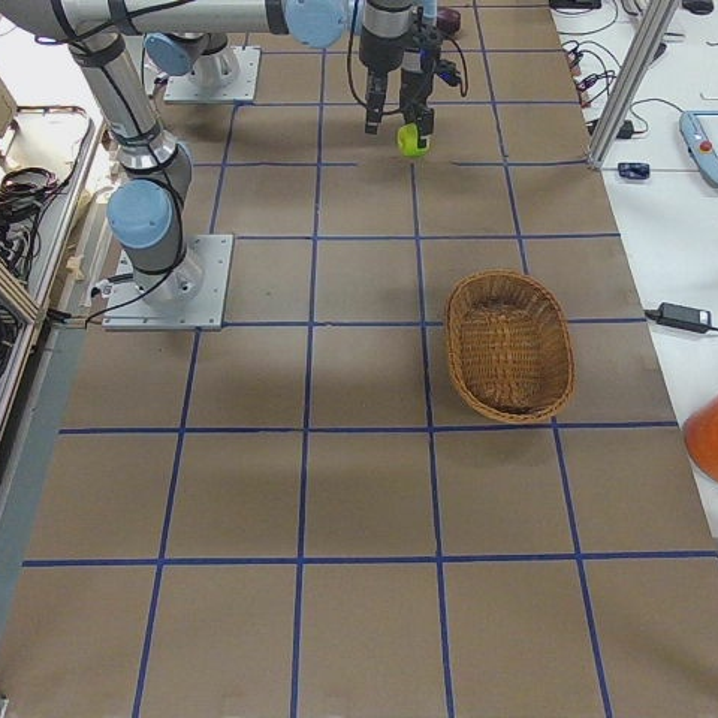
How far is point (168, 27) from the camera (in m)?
0.711
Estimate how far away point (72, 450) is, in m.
1.046
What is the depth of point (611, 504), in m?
0.987
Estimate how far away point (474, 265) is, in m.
1.262
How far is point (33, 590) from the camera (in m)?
0.927
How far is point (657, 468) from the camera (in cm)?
102.0
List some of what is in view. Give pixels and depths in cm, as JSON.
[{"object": "aluminium frame post", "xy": [645, 48], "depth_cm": 113.3}, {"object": "black power adapter", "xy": [666, 313], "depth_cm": 126.1}]
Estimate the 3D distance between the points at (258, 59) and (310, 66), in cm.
15.7
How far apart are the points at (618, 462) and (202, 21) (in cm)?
97.9
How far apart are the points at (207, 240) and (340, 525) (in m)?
0.722
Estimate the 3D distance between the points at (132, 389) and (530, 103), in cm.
128.1
